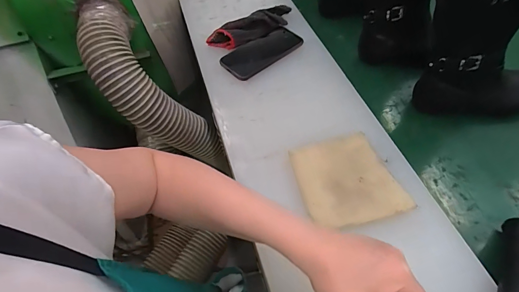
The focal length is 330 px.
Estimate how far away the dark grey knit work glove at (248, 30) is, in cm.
66.6
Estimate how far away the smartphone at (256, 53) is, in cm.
63.1
